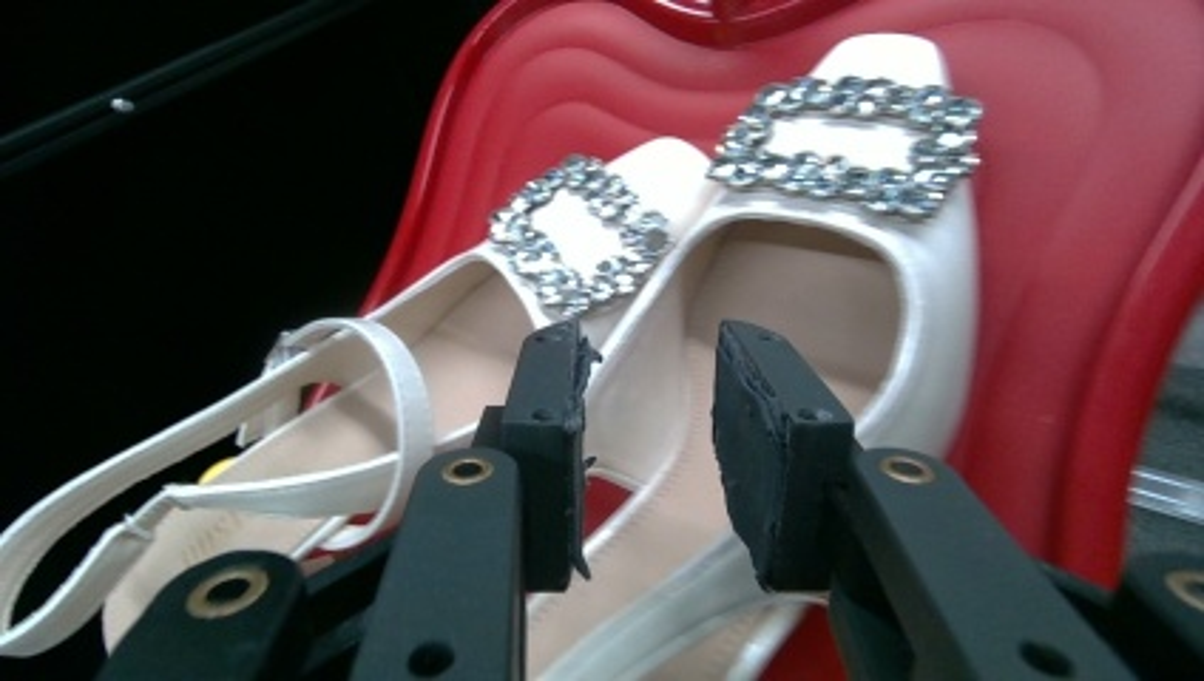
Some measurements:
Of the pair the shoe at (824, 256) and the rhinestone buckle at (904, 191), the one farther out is the shoe.
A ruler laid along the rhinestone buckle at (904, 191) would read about 58mm.
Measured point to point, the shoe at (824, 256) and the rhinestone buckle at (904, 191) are 38mm apart.
